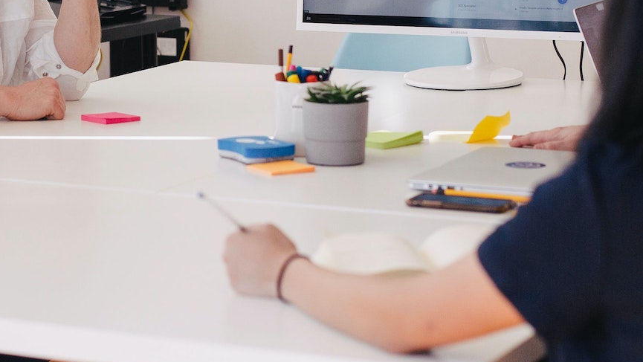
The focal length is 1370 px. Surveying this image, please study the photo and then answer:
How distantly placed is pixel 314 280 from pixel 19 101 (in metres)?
1.14

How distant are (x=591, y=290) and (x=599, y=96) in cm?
17

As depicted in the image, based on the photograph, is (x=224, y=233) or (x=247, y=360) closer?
(x=247, y=360)

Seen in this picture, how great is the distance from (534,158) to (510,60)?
88.9 inches

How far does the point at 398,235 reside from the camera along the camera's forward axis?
57.1 inches

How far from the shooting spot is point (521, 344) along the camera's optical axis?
1.19 m

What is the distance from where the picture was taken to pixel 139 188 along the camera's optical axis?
5.70ft

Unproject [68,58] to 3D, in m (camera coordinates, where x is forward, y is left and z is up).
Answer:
(2.49, 0.46, 0.22)

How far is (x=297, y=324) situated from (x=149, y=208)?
468 mm

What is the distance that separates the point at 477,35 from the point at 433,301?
151cm

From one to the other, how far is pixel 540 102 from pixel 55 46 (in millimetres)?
890

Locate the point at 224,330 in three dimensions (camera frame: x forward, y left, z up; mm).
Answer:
(1185, 83, -129)

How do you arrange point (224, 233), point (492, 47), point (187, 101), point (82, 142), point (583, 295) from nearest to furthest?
point (583, 295), point (224, 233), point (82, 142), point (187, 101), point (492, 47)

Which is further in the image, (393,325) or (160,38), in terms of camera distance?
(160,38)

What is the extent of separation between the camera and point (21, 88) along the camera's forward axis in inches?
88.2

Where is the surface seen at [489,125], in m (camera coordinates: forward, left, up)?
(2.11, -0.25, 0.09)

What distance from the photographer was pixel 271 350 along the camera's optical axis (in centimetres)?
114

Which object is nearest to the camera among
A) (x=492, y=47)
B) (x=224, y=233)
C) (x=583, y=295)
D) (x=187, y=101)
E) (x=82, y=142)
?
(x=583, y=295)

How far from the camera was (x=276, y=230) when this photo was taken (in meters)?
1.33

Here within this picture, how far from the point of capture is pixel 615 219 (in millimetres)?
1070

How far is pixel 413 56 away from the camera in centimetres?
298

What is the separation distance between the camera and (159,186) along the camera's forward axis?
68.9 inches

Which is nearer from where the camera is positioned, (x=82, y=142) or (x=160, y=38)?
(x=82, y=142)
